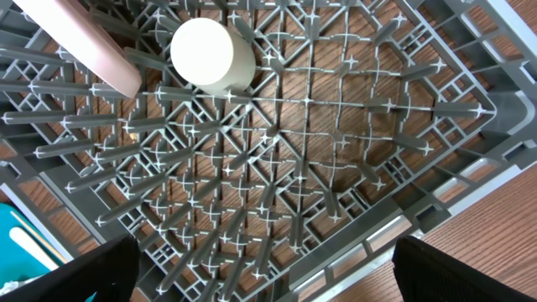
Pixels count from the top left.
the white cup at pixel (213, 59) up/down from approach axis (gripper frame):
Up by 4.4 cm.
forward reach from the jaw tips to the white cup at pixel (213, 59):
17.8 cm.
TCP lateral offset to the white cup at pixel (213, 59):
Left by 4.8 cm.
